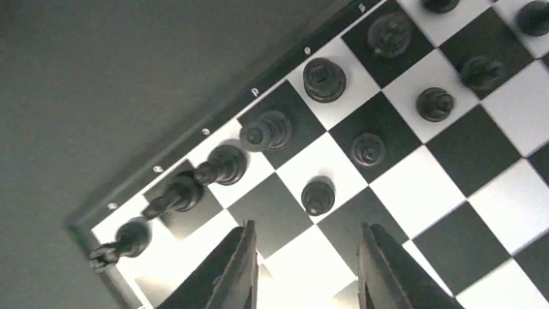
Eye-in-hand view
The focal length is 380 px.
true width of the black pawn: 0.6 inches
